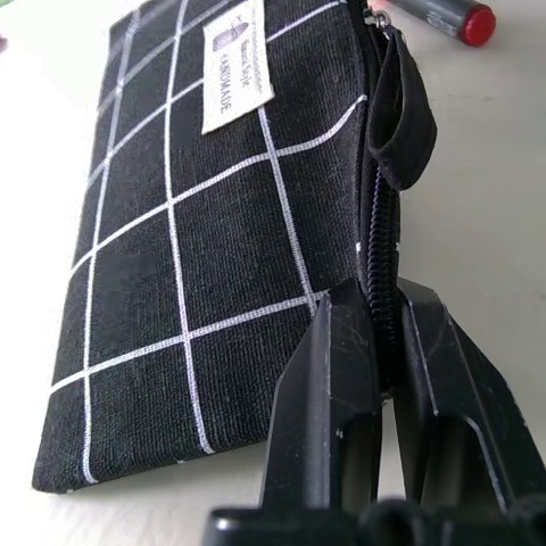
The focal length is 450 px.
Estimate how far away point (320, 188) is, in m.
0.12
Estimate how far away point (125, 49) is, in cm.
23.2
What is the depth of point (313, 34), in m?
0.14
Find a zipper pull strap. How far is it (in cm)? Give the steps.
Position in the image: (402, 127)
Edges: (371, 102), (430, 112)
Size in pixels = √((430 - 371)² + (112 - 102)²) = 60 px
True size ≈ 1.2 cm
Depth = focal length · true size / size in pixels = 450 · 1.2 / 60 = 9.0 cm
